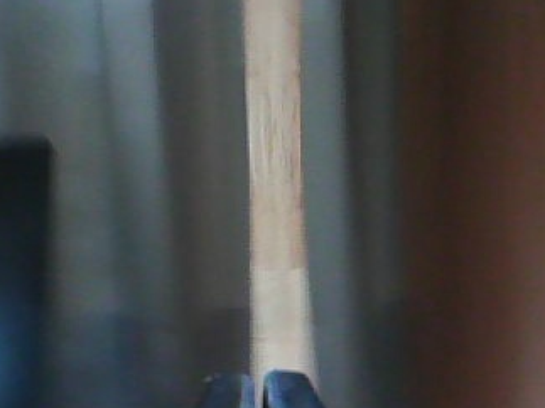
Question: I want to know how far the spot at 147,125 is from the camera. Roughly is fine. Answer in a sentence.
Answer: The distance between the camera and the spot at 147,125 comes out to 658 mm.

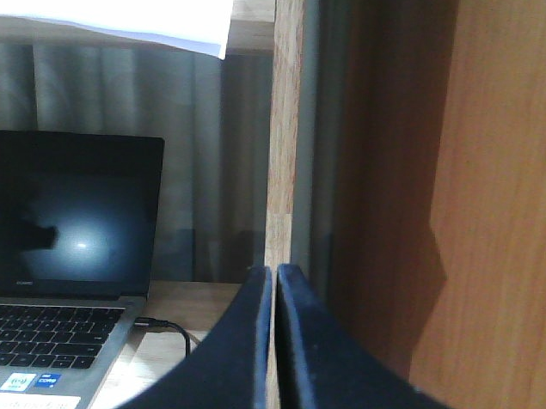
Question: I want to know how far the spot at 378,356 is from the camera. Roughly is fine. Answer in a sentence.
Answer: The distance between the camera and the spot at 378,356 comes out to 446 mm.

